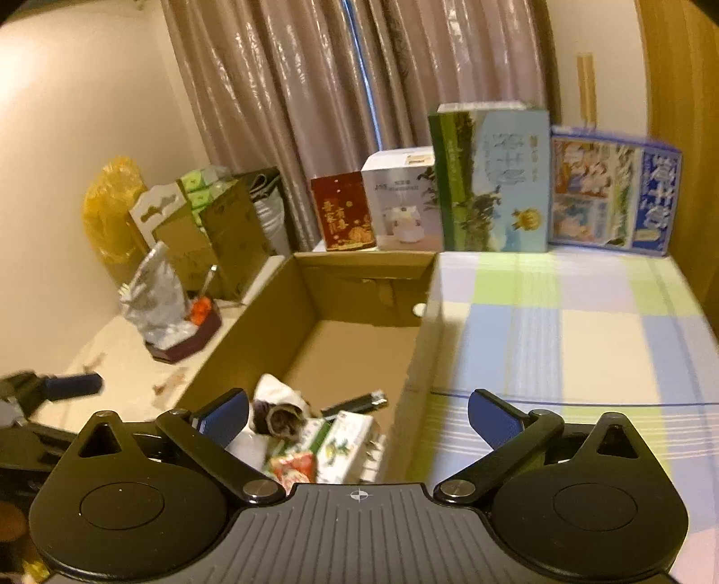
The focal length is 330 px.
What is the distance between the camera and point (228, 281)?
1202 millimetres

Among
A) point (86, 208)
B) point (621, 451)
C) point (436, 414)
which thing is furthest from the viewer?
point (86, 208)

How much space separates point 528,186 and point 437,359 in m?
0.34

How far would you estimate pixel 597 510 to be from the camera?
1.64 inches

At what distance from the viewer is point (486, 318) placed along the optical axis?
18.97 inches

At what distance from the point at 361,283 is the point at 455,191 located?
25.0 cm

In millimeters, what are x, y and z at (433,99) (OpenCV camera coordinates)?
(324, -902, 1201)

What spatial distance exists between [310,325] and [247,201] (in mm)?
1044

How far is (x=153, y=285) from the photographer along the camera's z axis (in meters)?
1.03

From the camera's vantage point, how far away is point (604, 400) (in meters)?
0.32

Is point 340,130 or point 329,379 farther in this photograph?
point 340,130

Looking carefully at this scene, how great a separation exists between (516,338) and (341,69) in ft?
4.54

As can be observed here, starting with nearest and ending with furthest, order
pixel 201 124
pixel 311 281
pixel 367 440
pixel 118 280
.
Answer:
pixel 367 440
pixel 311 281
pixel 118 280
pixel 201 124

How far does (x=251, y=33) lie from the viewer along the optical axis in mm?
1130

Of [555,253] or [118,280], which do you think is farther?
[118,280]

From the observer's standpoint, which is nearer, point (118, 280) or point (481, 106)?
point (481, 106)

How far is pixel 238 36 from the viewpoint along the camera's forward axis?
1160mm

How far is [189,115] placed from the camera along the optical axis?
5.029 feet

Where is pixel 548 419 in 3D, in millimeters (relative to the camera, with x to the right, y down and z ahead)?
(54, 30, 81)

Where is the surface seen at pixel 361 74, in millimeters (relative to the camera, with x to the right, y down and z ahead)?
(14, -1018, 1189)

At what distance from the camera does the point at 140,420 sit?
81.3 centimetres

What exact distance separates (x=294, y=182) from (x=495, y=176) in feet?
4.24

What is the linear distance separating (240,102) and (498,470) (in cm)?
191.7
